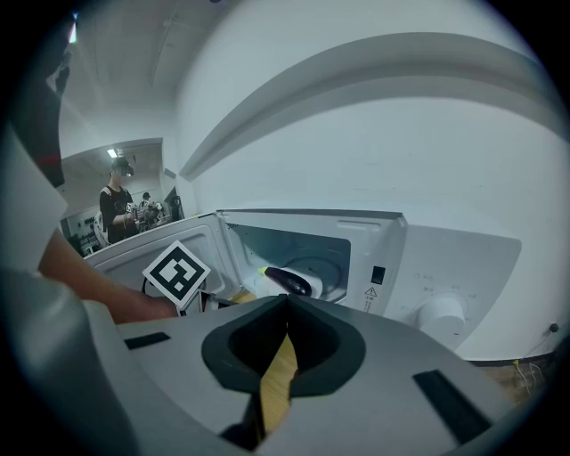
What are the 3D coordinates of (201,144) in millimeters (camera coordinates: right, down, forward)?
(-730, -719, 938)

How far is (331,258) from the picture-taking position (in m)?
0.403

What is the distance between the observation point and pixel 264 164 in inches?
29.85

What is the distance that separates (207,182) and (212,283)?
139.8 cm

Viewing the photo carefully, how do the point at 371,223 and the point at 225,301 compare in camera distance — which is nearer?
the point at 371,223

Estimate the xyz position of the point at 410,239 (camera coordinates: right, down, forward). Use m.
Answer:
(0.083, 0.007, 0.071)

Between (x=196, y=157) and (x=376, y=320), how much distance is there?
1727 mm

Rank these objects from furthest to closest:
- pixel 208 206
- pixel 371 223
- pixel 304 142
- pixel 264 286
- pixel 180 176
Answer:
pixel 180 176
pixel 208 206
pixel 304 142
pixel 264 286
pixel 371 223

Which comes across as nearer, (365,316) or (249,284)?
(365,316)

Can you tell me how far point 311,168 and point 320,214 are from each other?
0.526 metres

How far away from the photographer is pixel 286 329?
0.318ft

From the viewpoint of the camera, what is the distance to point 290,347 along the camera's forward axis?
21.0 cm

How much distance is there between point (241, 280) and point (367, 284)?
0.330 m

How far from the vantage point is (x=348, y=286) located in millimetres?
150

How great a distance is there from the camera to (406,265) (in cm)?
7.6

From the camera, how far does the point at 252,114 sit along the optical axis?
25.88 inches

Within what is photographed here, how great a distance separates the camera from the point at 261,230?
42.7 cm

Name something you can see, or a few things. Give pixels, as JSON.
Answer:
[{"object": "eggplant", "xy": [289, 280]}, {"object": "control dial", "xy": [440, 311]}]
